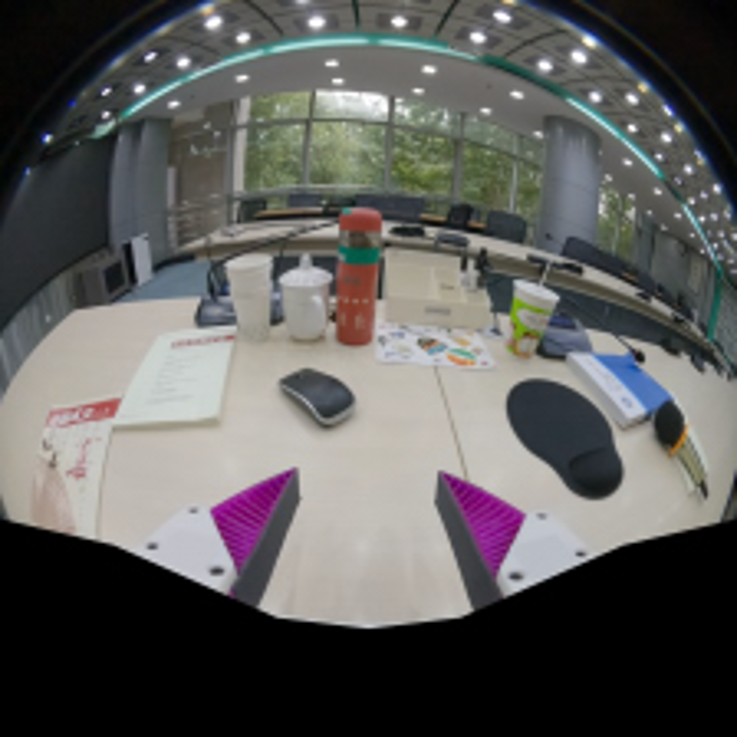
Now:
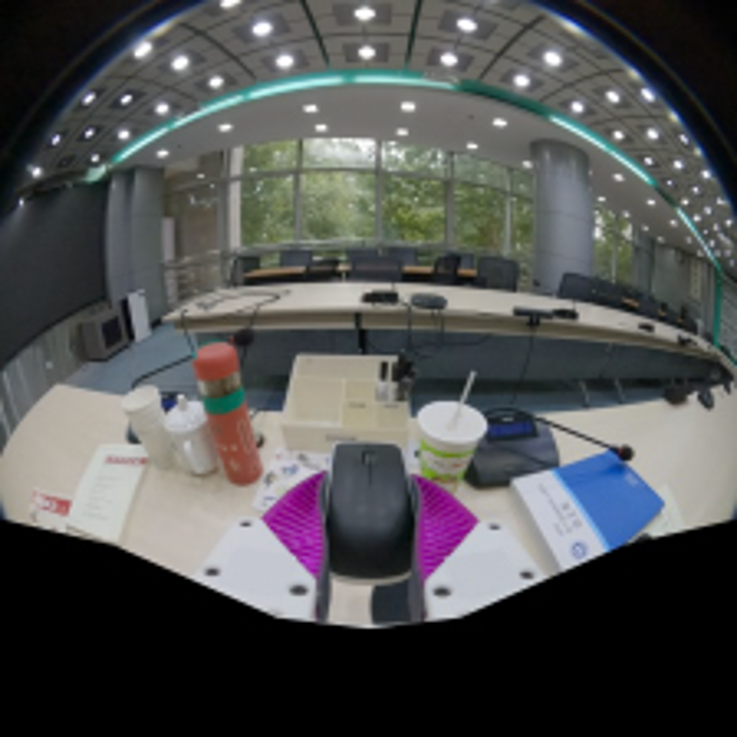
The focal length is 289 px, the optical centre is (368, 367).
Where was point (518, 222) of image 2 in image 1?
[521, 186]
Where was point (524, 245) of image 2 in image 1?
[524, 208]
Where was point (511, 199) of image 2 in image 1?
[518, 163]
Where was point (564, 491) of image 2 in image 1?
[603, 367]
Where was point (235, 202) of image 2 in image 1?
[240, 149]
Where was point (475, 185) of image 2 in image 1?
[482, 147]
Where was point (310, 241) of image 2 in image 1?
[319, 186]
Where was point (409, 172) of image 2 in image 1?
[414, 129]
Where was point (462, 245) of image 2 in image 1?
[467, 200]
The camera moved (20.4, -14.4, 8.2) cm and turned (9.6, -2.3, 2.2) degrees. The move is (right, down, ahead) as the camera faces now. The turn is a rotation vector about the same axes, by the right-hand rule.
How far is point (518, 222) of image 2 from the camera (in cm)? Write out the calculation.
Match in image 1: (521, 186)
Lens distortion: too large to triangulate
Depth ≈ 469.9 cm
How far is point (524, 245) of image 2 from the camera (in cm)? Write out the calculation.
Match in image 1: (524, 208)
Lens distortion: too large to triangulate
Depth ≈ 489.6 cm
